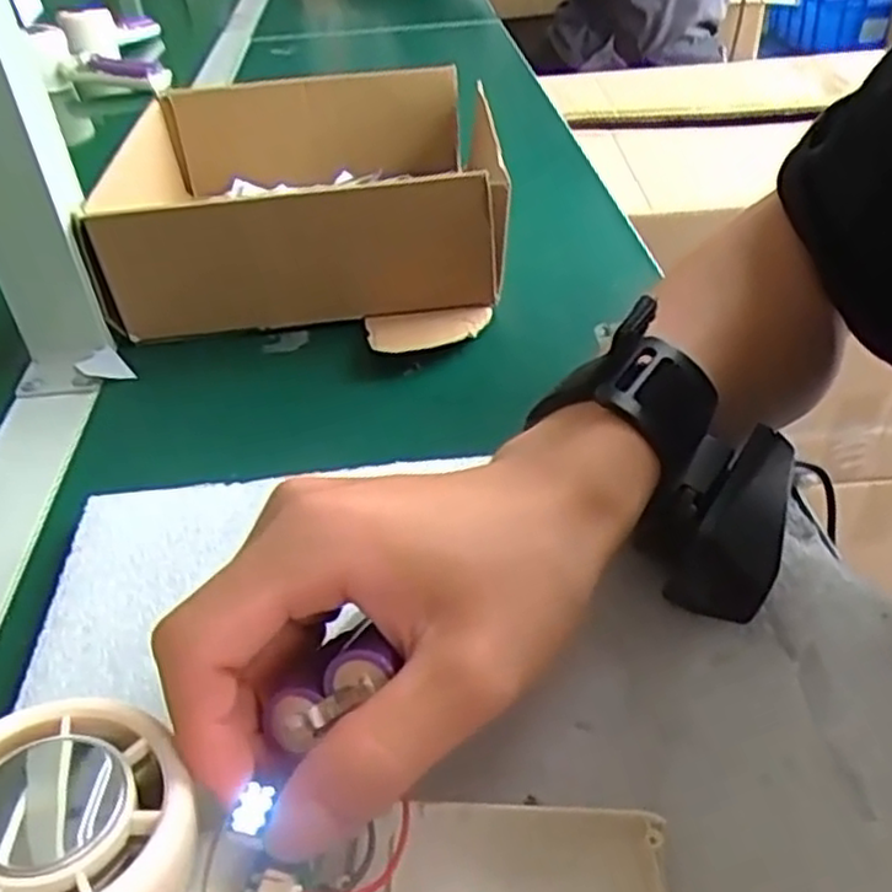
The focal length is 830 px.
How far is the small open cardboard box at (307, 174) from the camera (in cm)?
50.4
